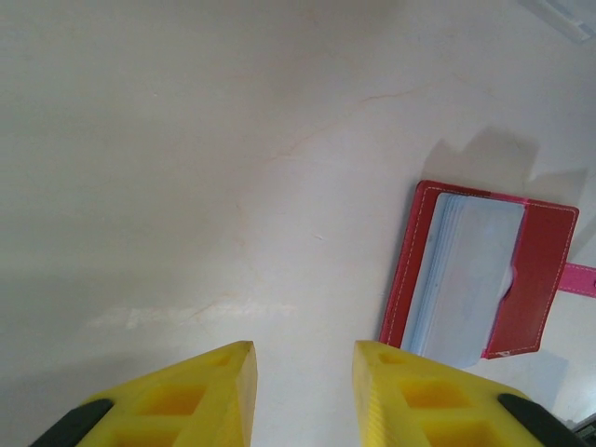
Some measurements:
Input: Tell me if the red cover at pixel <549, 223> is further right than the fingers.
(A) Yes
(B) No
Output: (A) Yes
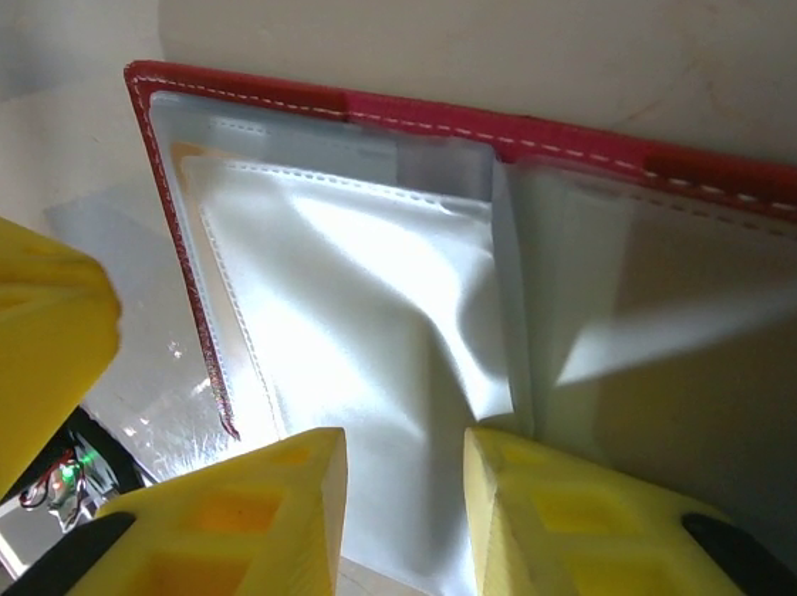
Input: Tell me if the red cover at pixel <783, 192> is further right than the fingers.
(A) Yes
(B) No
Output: (A) Yes
